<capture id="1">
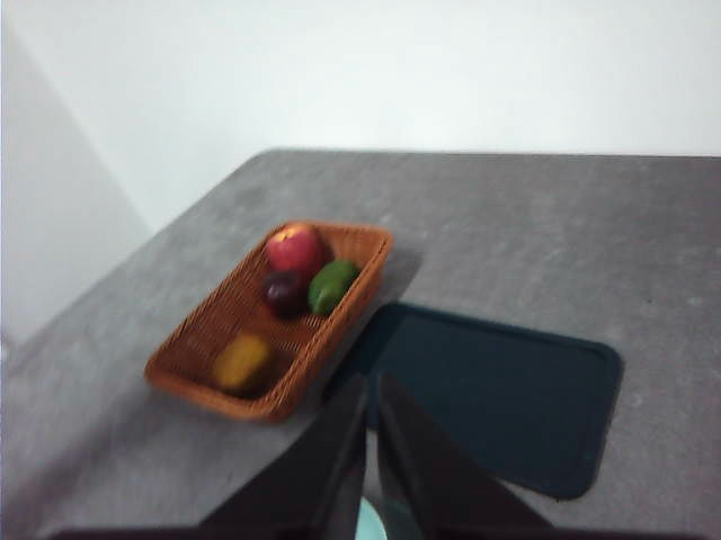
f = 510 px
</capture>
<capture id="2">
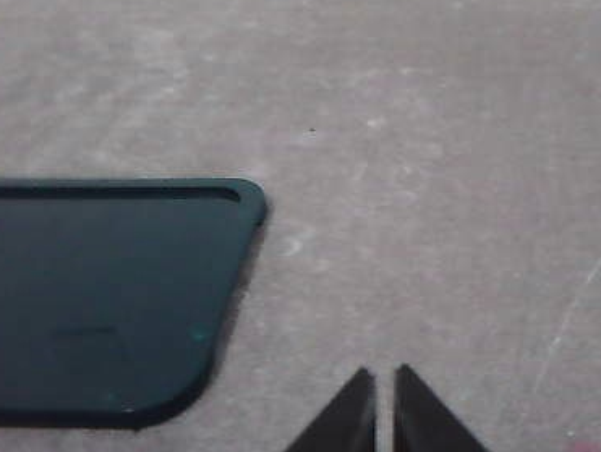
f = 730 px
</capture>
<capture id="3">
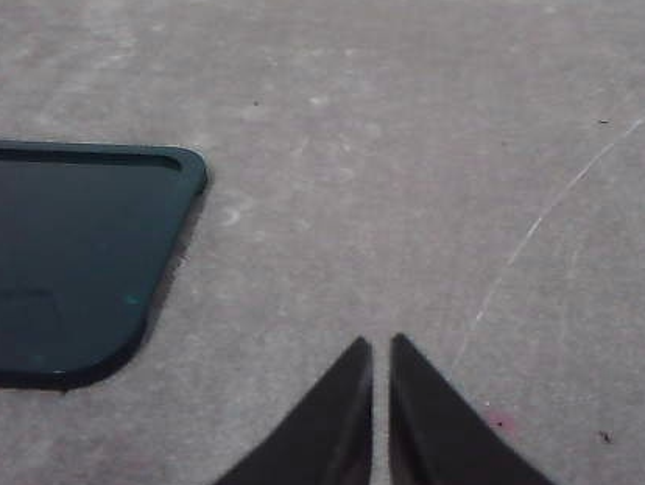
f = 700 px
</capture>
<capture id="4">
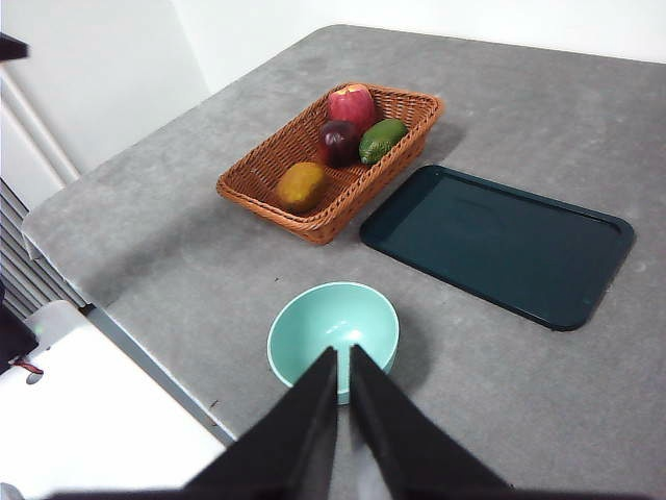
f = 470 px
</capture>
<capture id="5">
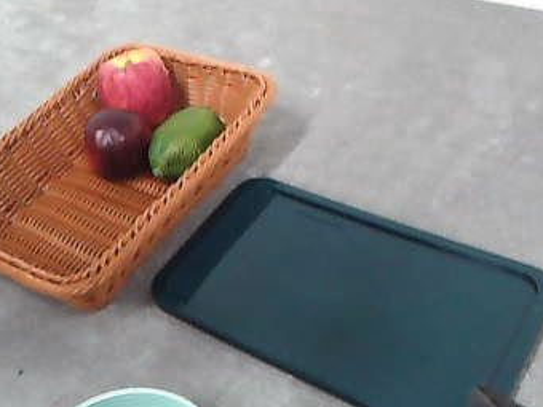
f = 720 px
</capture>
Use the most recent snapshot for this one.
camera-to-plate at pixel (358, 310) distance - 531 mm
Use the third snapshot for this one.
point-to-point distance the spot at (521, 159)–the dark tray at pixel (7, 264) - 271 mm
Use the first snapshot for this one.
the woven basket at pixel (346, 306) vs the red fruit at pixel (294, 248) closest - The woven basket
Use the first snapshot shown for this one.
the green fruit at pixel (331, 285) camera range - 586 mm
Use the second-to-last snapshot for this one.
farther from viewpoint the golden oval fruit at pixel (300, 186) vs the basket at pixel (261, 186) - The basket
